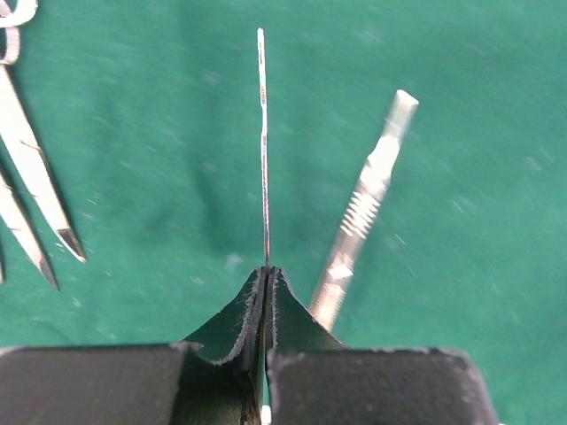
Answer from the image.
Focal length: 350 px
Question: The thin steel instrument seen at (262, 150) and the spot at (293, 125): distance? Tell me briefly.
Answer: Approximately 1.7 cm.

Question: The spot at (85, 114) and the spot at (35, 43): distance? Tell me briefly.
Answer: Approximately 2.9 cm.

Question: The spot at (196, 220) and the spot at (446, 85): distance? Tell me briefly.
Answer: Approximately 12.2 cm.

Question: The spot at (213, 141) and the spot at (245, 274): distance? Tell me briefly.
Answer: Approximately 7.0 cm.

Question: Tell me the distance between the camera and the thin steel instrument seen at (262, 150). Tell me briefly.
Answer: Maybe 14.6 cm.

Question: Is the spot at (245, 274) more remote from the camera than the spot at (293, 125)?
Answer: Yes

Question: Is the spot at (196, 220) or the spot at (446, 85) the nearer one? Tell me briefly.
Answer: Closer: the spot at (446, 85)

